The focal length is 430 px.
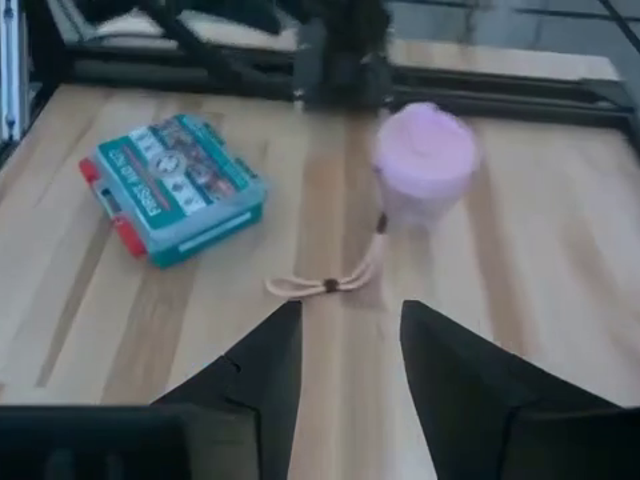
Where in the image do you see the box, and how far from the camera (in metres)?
(171,186), 0.389 metres

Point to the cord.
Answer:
[323,283]

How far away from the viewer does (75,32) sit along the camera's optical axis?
22.02 inches

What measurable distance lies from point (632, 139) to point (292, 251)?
0.475 m

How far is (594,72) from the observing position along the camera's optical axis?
0.647 meters

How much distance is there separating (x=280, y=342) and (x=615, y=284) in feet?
1.467

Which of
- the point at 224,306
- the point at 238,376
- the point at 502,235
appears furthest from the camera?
the point at 502,235

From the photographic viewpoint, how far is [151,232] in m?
0.357

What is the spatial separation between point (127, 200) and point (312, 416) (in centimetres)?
24.0

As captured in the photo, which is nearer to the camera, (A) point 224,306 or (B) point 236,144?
(A) point 224,306

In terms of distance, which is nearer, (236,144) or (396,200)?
(396,200)

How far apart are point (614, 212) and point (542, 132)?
140 millimetres

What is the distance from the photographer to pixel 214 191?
389 millimetres

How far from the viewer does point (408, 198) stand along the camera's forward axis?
384mm

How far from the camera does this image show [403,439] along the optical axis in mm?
316

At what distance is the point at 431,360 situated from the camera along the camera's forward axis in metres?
0.084

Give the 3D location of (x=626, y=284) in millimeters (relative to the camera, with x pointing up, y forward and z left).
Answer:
(-43, 419, -295)

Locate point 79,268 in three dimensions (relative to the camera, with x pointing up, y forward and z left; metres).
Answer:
(-0.026, 0.383, 0.217)

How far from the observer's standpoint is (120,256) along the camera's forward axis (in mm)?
395

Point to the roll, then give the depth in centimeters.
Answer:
(424, 158), 38.1 centimeters
